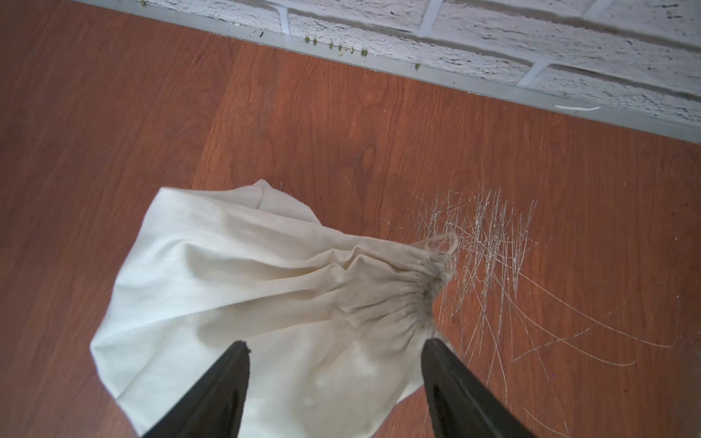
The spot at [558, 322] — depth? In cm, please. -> Looks like 23.4 cm.
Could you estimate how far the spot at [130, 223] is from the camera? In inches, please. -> It's roughly 9.9 in from the lens.
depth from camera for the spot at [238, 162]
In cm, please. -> Somewhere near 27.0 cm.
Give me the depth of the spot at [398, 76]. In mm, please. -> 299 mm.
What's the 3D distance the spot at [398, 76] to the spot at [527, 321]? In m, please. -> That's roughly 0.281 m.
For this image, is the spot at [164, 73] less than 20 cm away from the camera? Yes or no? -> No
